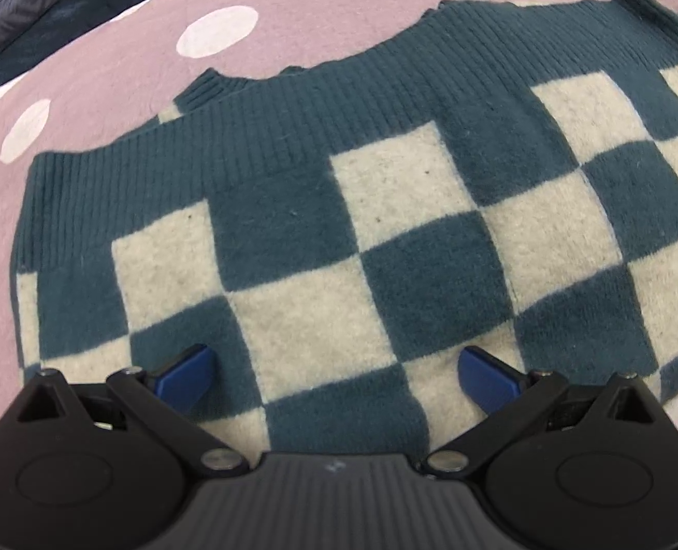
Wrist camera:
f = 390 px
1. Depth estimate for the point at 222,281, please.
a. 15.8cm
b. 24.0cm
a
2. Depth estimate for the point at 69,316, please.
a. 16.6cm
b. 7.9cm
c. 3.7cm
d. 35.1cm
a
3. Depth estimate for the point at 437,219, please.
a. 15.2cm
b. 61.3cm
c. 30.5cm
a
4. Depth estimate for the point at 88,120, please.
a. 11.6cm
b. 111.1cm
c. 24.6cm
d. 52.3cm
c
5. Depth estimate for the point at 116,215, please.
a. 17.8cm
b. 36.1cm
a
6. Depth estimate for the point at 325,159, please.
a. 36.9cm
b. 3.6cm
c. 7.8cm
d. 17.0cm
d
